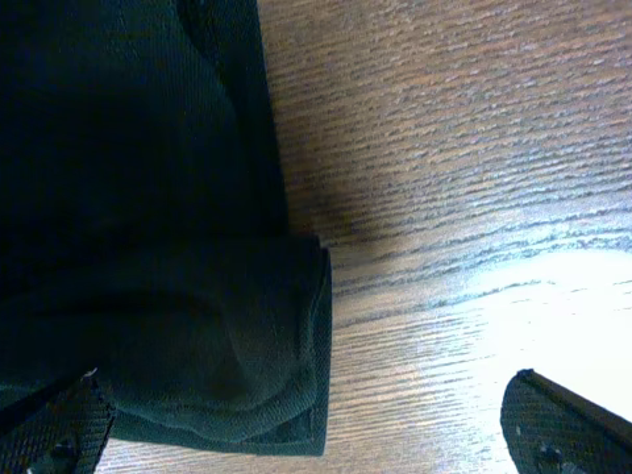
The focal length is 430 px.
* **fingertip line-up move for the fabric located at x=94, y=249:** Left: 7 centimeters, up: 1 centimeter
* **tool tip to the fabric located at x=94, y=249 along axis:** 5 centimeters
